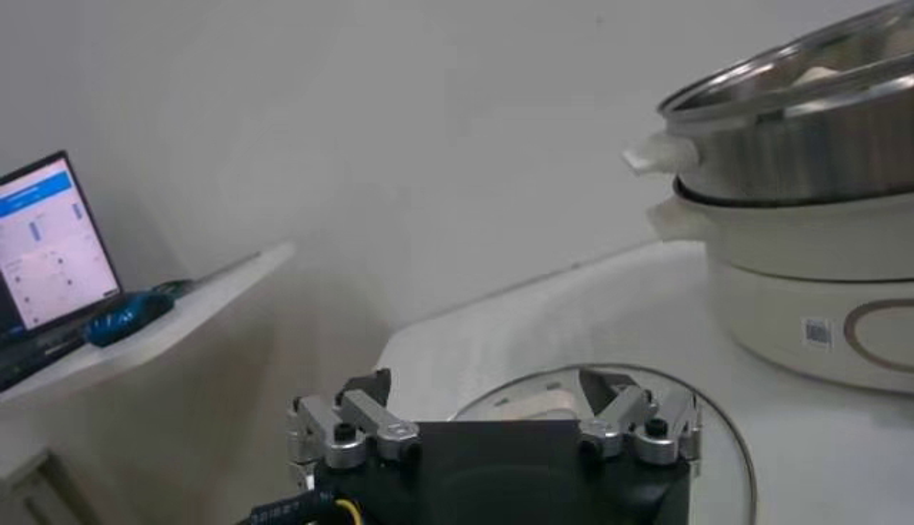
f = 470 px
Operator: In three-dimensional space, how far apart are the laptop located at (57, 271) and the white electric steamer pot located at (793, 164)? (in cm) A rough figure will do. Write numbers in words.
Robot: Ninety-two centimetres.
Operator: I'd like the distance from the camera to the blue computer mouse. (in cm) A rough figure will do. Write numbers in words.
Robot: Forty-five centimetres.
